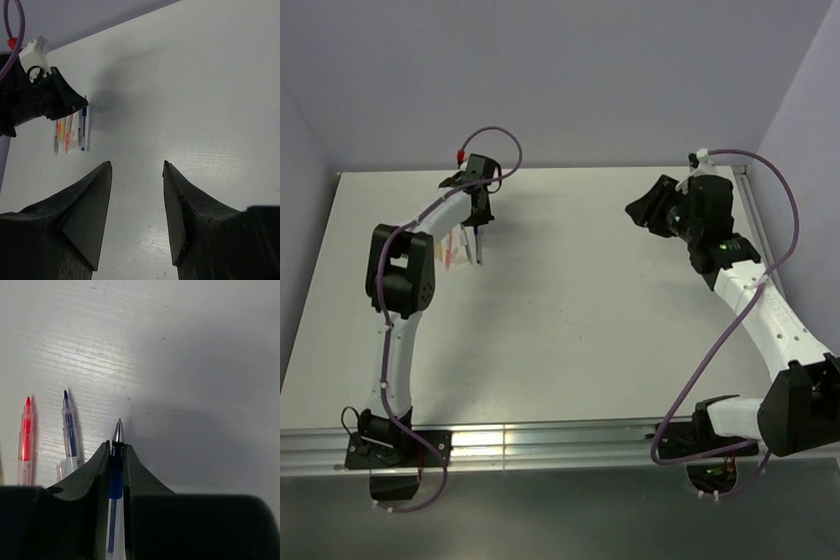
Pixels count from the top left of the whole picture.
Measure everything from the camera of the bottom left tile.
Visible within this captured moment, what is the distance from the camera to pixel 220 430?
158mm

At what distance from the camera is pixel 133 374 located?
0.151 m

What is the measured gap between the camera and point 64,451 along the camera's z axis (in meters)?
0.164

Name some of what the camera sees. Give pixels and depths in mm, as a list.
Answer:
- red pen (26,434): 158 mm
- dark blue pen (68,429): 156 mm
- table (204,367): 149 mm

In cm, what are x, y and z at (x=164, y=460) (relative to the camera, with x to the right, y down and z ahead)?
(1.7, 2.8, 16.3)

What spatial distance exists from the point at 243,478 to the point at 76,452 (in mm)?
121

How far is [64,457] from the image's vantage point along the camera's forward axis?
165 mm

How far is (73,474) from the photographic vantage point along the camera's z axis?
0.092 m

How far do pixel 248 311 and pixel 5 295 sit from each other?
0.153 meters

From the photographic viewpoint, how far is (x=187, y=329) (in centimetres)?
14.4

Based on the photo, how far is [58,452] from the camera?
0.165m

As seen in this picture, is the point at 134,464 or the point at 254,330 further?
the point at 254,330

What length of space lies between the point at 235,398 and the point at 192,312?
61mm

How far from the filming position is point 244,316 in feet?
0.464

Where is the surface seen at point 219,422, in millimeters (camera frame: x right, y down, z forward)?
(53, 1, 156)

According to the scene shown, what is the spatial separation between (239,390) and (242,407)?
0.038 feet

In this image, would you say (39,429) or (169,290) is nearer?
(169,290)
